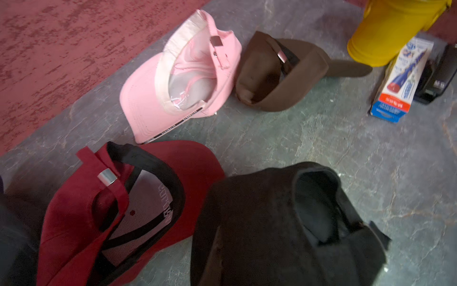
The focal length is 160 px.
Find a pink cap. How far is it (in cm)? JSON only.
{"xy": [180, 86], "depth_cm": 36.3}
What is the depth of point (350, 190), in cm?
25.8
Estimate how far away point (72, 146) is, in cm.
34.4
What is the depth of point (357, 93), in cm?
32.0
